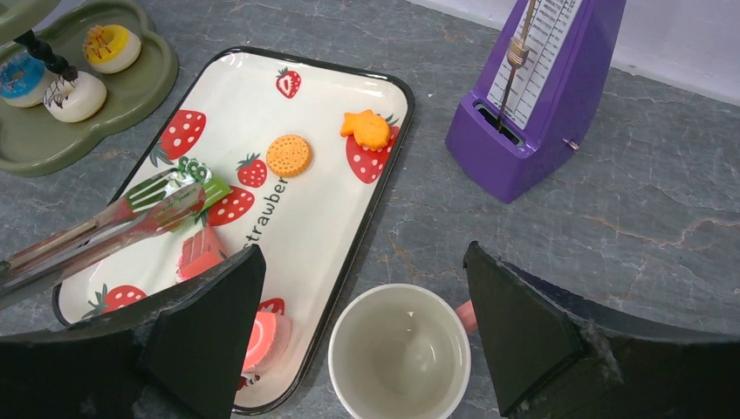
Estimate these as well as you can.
To line up with the strawberry tray located at (x=265, y=95), the gripper should sidestep left.
The correct sideways move for the gripper to avoid the round orange biscuit located at (x=289, y=152) is to the right.
